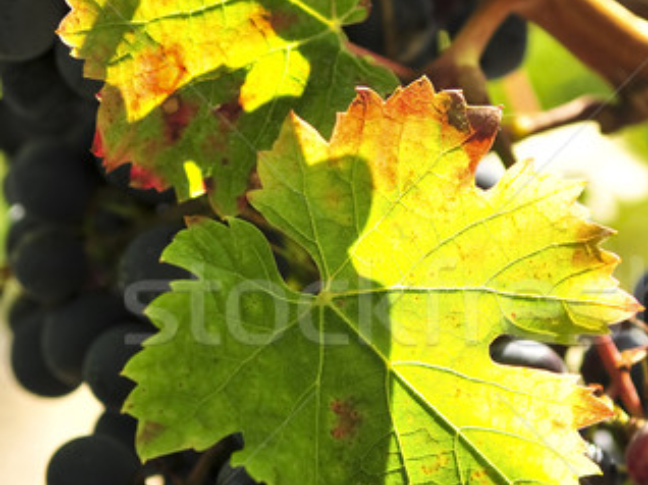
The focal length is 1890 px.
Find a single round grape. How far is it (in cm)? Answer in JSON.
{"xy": [78, 331], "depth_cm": 30.8}
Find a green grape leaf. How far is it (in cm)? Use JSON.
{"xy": [388, 349], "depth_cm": 25.1}
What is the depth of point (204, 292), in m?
0.246
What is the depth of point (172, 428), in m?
0.245
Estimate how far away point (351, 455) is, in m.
0.253
